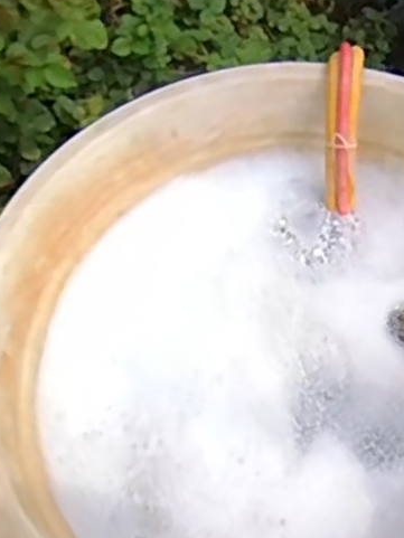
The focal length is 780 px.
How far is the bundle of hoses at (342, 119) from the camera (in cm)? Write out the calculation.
Edges: (347, 42), (335, 213)
Actual size ≈ 24.4 cm
Size in the image = sqrt((347 - 335)^2 + (213 - 42)^2) = 171 px
Distance from the camera = focal length * actual size / size in the image = 780 * 24.4 / 171 = 111.3 cm
